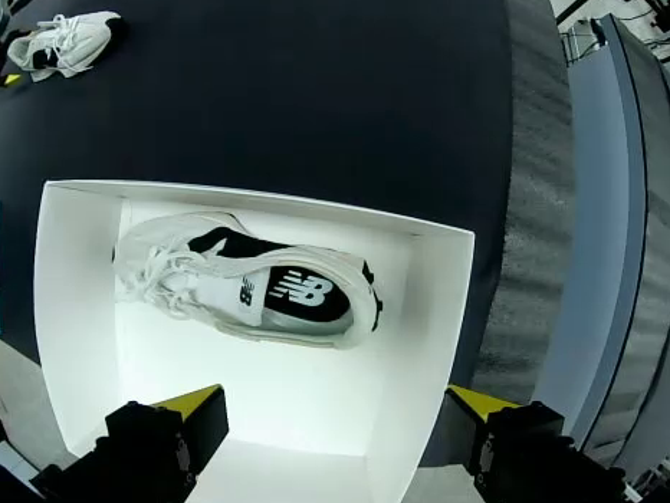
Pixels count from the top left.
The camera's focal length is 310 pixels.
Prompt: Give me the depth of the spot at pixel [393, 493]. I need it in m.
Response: The depth is 0.218 m.

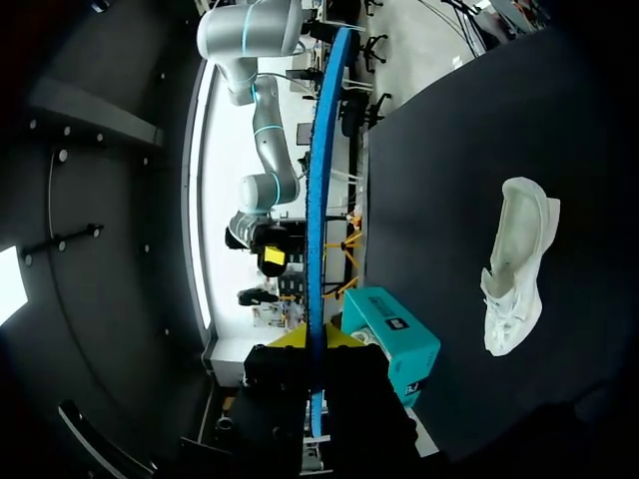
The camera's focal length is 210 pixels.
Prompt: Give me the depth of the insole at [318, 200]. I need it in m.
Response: The depth is 0.076 m.

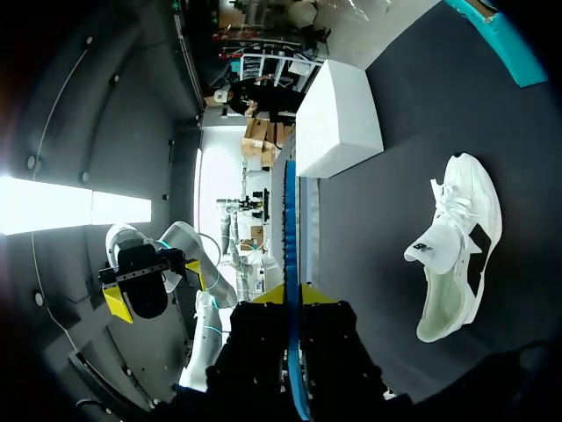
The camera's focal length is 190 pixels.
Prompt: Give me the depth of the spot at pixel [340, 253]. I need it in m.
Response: The depth is 0.692 m.

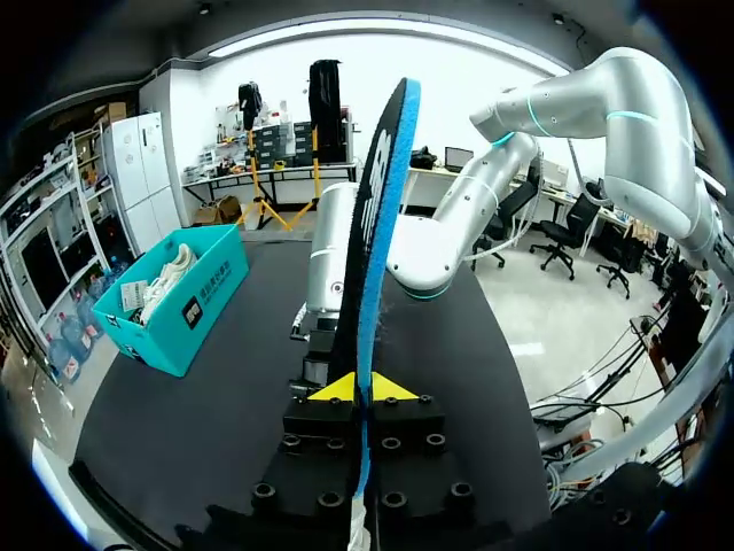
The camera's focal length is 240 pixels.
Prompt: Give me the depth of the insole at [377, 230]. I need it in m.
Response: The depth is 0.080 m.

